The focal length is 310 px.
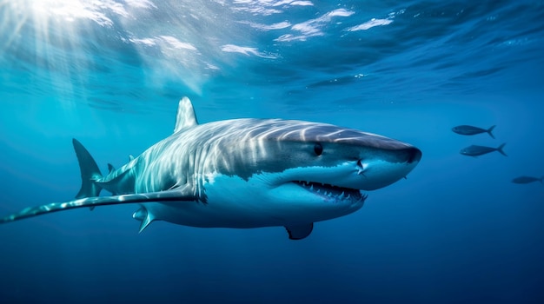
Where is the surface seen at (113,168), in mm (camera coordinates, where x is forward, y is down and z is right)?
(6930, 375, -3508)

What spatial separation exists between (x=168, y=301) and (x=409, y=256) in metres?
18.7

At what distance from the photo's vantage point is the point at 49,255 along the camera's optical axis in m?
22.3

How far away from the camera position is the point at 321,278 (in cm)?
1758

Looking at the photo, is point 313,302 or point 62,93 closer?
point 313,302

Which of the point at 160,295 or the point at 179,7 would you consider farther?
the point at 160,295

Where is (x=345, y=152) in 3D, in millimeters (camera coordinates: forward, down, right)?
(2105, 3, 494)

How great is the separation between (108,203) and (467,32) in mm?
15421

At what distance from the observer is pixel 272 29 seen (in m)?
12.7

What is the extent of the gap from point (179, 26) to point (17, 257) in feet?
65.5

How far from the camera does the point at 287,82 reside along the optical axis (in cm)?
2106

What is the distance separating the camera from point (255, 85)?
2169 cm

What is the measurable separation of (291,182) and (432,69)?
1937 centimetres

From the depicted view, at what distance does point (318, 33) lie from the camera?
43.2ft

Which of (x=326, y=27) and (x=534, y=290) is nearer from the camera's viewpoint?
(x=326, y=27)

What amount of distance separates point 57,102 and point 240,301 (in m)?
31.2

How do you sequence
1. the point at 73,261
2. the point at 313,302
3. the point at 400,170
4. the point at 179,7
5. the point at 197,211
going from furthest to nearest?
the point at 73,261, the point at 313,302, the point at 179,7, the point at 197,211, the point at 400,170

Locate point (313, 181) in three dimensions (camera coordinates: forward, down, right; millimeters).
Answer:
(2369, 220, 312)

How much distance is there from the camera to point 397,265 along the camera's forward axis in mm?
21812

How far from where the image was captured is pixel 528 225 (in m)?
34.1

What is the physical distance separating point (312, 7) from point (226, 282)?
1366 centimetres

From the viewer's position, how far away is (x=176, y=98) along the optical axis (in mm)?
26172

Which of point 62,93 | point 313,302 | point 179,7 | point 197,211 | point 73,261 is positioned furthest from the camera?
point 62,93
